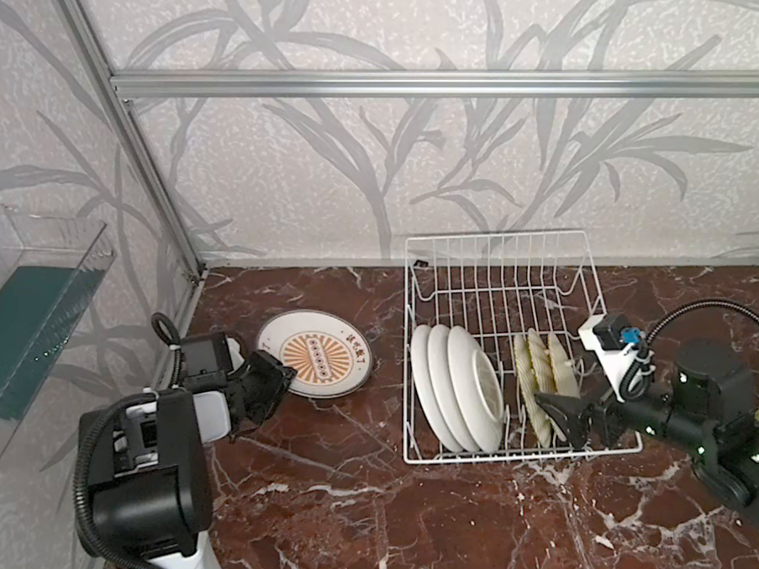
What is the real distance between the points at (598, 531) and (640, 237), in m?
0.614
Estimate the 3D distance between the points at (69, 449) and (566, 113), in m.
0.926
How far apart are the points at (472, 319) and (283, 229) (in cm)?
42.1
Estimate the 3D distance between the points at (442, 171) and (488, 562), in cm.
66.3
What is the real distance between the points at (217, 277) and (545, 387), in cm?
71.7
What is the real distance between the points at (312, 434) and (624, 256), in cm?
71.6
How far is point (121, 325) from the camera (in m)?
1.036
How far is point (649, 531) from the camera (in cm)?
89.7
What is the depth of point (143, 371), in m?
1.098
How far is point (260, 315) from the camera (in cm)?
116.0
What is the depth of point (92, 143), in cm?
95.5
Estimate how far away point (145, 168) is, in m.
1.061
